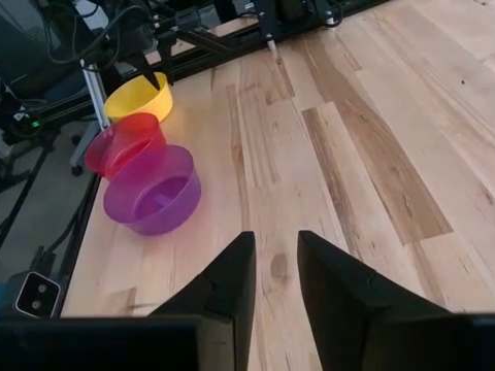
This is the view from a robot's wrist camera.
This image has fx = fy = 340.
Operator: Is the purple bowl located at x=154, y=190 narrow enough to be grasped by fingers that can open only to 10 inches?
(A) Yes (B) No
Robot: (A) Yes
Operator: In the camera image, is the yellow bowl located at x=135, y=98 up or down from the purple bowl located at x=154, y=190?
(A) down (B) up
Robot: (B) up
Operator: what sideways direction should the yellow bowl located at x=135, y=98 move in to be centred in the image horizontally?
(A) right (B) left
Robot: (A) right
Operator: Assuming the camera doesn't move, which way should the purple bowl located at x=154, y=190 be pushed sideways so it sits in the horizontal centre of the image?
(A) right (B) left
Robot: (A) right
